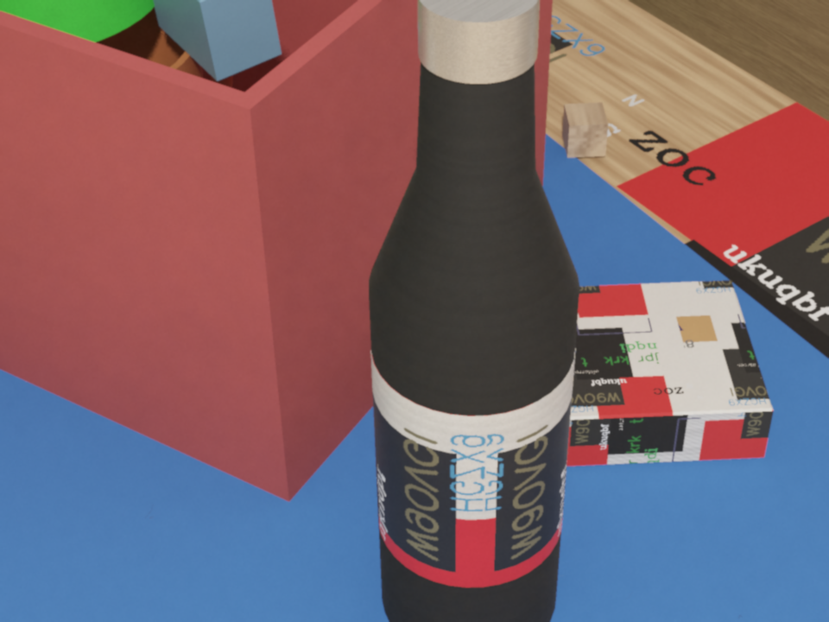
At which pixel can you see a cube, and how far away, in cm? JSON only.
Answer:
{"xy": [585, 130], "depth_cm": 70.4}

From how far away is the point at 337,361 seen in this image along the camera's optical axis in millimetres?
549

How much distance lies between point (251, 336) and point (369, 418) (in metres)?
0.09

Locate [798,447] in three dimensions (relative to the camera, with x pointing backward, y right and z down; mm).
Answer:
(-570, 144, 52)

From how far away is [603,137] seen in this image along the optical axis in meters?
0.71

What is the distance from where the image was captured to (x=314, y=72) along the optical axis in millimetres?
466

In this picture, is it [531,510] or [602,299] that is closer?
[531,510]

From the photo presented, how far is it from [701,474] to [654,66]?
0.29 meters

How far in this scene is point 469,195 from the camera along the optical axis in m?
0.39

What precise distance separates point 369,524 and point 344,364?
0.06m

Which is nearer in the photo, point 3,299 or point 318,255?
point 318,255

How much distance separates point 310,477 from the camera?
0.56 m

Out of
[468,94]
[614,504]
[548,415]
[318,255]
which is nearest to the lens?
[468,94]

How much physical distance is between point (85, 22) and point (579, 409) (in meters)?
0.24

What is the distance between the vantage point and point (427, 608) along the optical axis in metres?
0.48

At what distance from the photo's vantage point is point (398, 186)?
1.786 feet

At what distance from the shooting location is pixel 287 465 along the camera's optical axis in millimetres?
542

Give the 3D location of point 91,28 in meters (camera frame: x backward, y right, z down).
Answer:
(-0.578, -0.124, -0.108)
